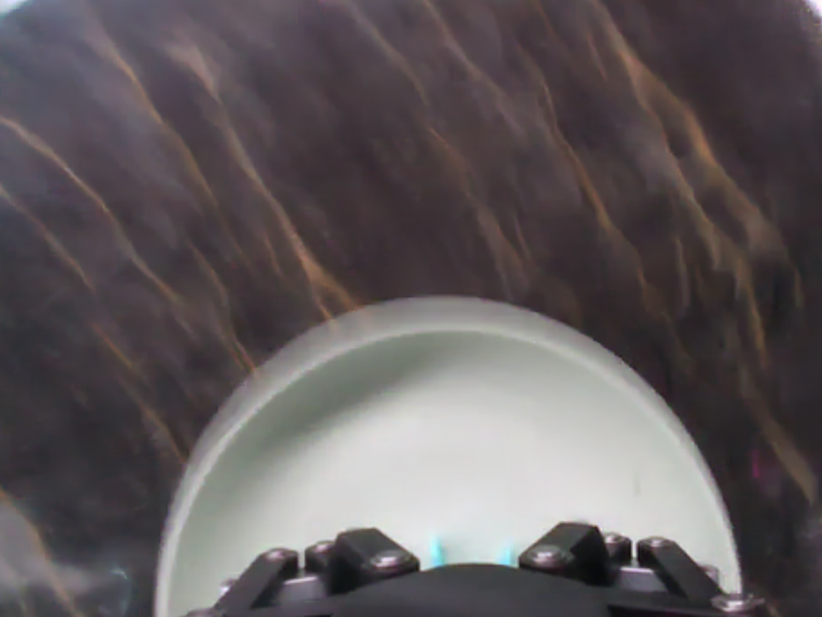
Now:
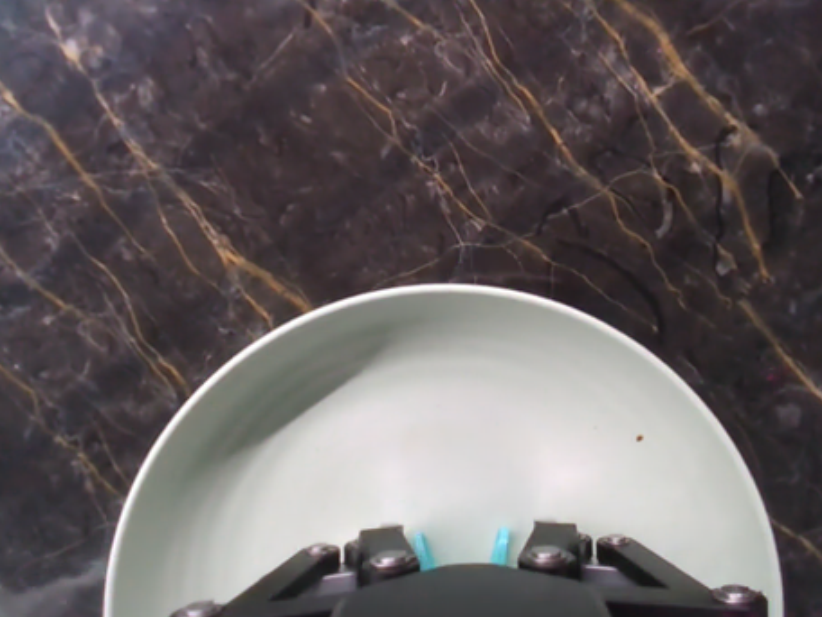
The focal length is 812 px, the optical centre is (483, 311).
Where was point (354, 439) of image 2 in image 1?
[390, 445]
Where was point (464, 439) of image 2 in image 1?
[483, 461]
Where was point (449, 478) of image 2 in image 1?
[465, 494]
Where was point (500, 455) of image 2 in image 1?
[512, 481]
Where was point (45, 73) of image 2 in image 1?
[191, 101]
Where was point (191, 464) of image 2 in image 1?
[253, 442]
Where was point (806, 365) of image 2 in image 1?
[791, 448]
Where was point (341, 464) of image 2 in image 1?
[376, 465]
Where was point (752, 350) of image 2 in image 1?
[745, 427]
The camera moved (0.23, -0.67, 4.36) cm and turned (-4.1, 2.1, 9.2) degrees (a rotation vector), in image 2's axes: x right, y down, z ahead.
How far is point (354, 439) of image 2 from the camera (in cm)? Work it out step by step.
Match in image 1: (390, 445)
Lens distortion: small
With the camera's turn undone = (390, 445) rotated by (4.1, -2.1, -9.2) degrees = (379, 402)
Shift in y = 402 - 439 = -37 px
Pixels from centre = 402 - 311 = 91 px
Depth = (focal length * move down - pixels from centre * move ahead) / shift = (812 * (-0.67) - 91 * 4.36) / (-37) = (-544.04 - 396.76) / (-37) = -940.8 / (-37) = 25.4 cm
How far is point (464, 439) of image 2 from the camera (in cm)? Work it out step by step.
Match in image 1: (483, 461)
Lens distortion: small
With the camera's turn undone = (483, 461) rotated by (4.1, -2.1, -9.2) degrees = (473, 402)
Shift in y = 402 - 439 = -37 px
Pixels from centre = 402 - 311 = 91 px
Depth = (focal length * move down - pixels from centre * move ahead) / shift = (812 * (-0.67) - 91 * 4.36) / (-37) = (-544.04 - 396.76) / (-37) = -940.8 / (-37) = 25.4 cm
